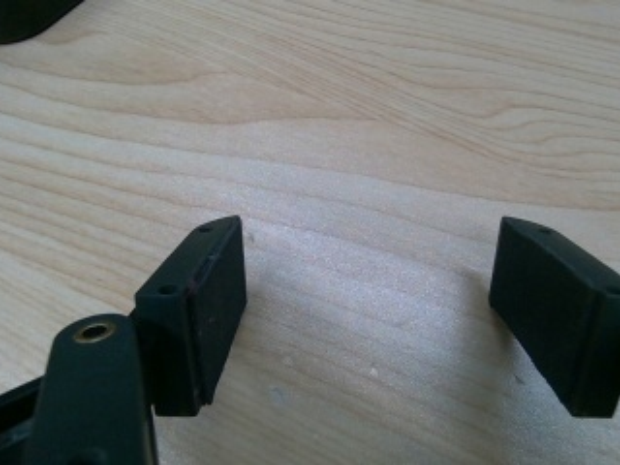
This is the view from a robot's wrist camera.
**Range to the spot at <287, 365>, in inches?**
It's roughly 3.9 inches from the lens.

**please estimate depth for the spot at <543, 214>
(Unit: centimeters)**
11.4 centimeters.

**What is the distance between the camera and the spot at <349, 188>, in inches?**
The depth is 4.8 inches.

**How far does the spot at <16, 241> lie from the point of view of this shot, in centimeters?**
It's roughly 11.9 centimeters from the lens.

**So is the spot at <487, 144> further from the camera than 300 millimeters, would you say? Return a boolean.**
false

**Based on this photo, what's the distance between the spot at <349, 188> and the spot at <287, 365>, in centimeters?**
Just about 5.2 centimeters.

